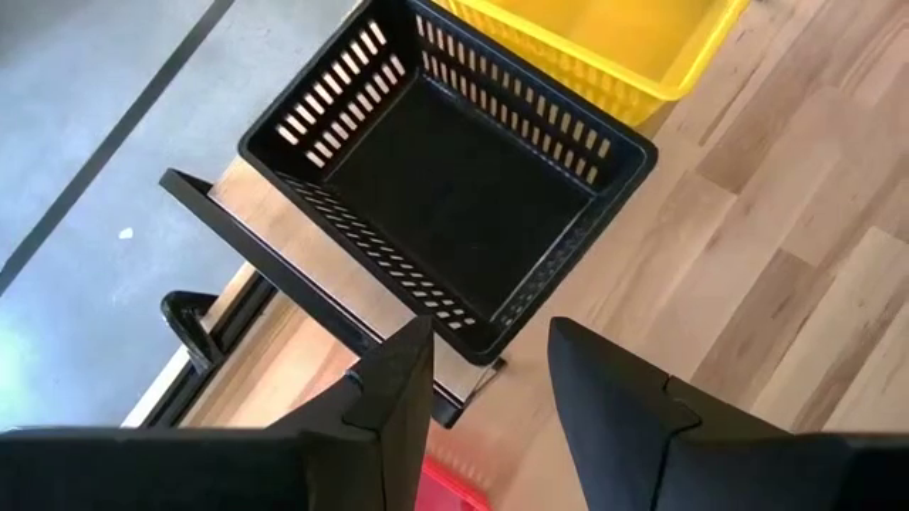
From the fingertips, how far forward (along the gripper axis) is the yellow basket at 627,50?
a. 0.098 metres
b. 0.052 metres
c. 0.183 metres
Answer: c. 0.183 metres
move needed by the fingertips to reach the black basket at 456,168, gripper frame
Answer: left 0.011 metres, up 0.017 metres, forward 0.153 metres
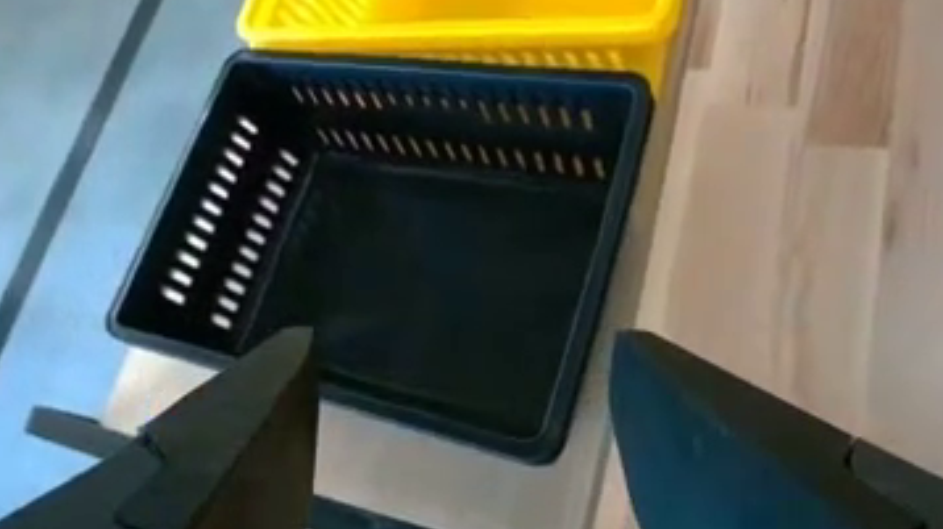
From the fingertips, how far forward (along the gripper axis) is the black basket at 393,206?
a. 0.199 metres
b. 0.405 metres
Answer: a. 0.199 metres
